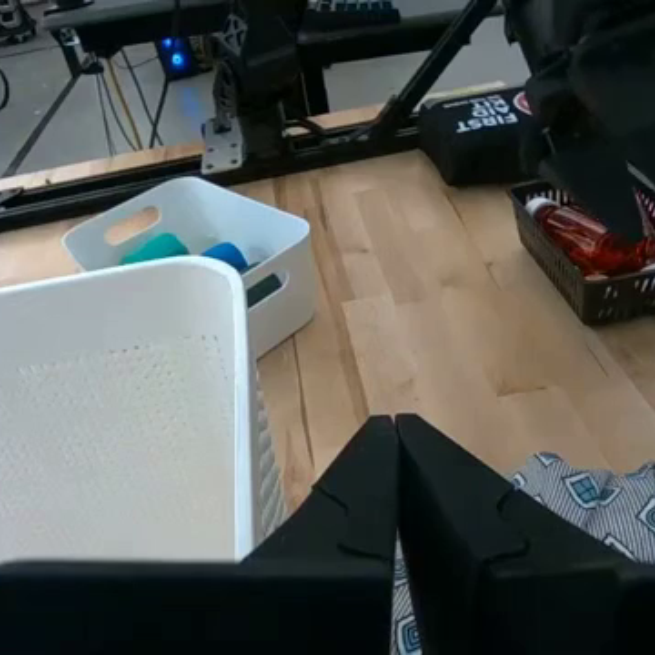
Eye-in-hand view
answer left or right: which way must the black basket at 624,297 move to be horizontally centred in the image? Left.
On which side of the white cap at 537,202 does the gripper appear in the picture, right or left? Left.
moving the gripper 16 cm forward: do the fingertips end up short of the black basket at 624,297? Answer yes or no. Yes.
Would going 20 cm forward take the gripper's fingertips beyond the white cap at 537,202? Answer yes or no. No.
